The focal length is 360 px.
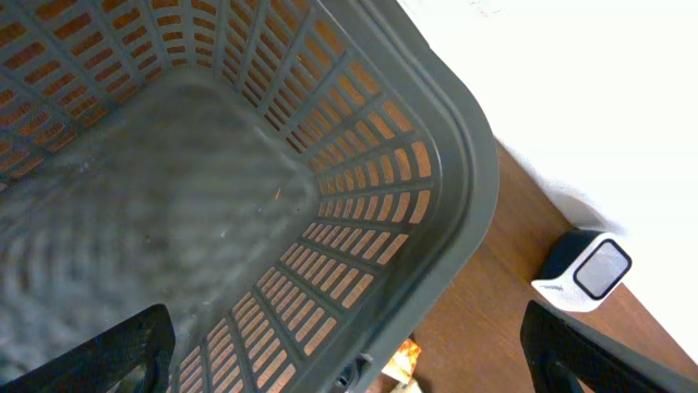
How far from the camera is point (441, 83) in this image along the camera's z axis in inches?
8.26

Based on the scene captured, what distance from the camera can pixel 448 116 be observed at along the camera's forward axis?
213 millimetres

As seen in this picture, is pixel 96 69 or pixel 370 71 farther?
pixel 96 69

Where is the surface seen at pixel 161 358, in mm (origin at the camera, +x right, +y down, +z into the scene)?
(-49, 42, 91)

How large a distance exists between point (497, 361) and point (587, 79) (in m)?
0.423

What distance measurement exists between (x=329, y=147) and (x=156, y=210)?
0.201 metres

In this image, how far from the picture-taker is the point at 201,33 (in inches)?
12.99

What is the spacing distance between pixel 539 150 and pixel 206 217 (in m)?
0.490

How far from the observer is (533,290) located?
1.923ft

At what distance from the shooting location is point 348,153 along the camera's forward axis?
33.8 centimetres

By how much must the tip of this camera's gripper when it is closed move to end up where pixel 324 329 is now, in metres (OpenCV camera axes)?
(-0.016, 0.050, 0.130)

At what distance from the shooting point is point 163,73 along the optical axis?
38.1cm

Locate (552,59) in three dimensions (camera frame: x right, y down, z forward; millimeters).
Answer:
(242, -166, 421)

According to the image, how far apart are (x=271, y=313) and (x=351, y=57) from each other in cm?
21.6

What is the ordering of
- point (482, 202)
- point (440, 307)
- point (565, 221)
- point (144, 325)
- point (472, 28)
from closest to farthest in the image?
1. point (144, 325)
2. point (482, 202)
3. point (472, 28)
4. point (440, 307)
5. point (565, 221)

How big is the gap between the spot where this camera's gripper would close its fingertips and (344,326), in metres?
0.119

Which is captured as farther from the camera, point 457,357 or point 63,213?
point 457,357

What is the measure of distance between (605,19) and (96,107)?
1.678ft

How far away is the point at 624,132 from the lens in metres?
0.436

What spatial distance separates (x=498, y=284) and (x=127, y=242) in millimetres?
517

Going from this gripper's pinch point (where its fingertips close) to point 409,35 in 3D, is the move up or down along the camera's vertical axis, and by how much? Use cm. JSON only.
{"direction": "up", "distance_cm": 12.8}

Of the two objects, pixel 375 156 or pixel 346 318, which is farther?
pixel 375 156

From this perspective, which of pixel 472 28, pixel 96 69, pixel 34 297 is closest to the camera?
pixel 96 69

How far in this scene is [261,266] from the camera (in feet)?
1.353

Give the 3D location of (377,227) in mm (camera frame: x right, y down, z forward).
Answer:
(22, 24, 285)

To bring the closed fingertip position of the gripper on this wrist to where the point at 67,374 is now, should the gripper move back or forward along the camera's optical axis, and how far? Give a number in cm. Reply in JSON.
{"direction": "back", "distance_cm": 3.2}

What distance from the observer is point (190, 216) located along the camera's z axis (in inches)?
15.45
